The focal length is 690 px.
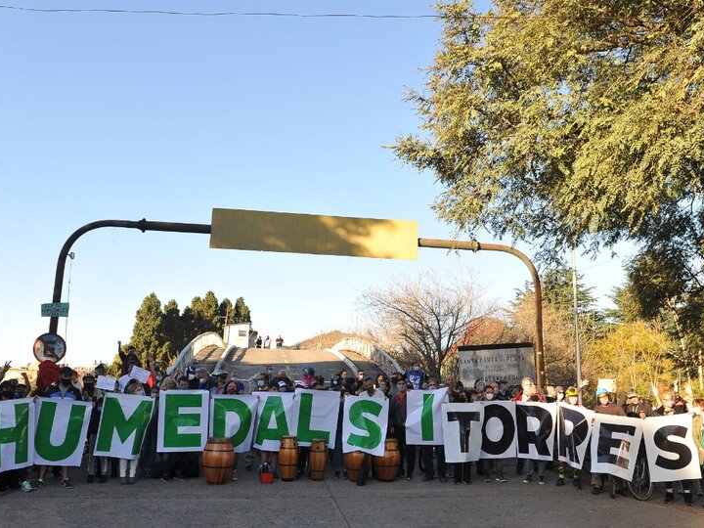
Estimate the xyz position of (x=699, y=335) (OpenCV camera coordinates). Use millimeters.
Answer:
(9162, 1897, 17690)

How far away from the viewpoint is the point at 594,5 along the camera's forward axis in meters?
12.8

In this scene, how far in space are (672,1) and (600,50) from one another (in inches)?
66.2

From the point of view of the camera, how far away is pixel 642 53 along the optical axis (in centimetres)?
1262

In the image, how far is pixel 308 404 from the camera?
43.7 feet

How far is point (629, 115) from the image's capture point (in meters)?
11.2

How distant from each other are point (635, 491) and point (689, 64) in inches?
278

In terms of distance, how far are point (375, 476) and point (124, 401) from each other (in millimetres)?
4660

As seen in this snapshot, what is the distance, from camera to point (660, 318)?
1953 centimetres

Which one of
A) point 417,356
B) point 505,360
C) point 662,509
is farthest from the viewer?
point 417,356

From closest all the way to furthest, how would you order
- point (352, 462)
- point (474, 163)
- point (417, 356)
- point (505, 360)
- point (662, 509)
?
point (662, 509), point (352, 462), point (474, 163), point (505, 360), point (417, 356)

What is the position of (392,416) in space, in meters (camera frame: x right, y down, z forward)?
(0.78, 2.90, 13.16)

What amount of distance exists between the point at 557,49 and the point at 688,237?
664 cm

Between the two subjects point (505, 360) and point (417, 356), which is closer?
point (505, 360)

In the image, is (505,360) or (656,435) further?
(505,360)

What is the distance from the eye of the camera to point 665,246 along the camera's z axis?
16924 millimetres

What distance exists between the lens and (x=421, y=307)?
38145 mm

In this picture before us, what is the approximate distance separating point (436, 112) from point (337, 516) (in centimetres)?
907

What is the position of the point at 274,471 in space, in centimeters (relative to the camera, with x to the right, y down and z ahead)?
(-143, 385, 1292)

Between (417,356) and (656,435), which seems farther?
(417,356)

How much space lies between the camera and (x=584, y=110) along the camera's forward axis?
12.5m

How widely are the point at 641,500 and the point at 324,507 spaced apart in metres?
5.21

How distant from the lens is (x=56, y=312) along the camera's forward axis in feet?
50.3
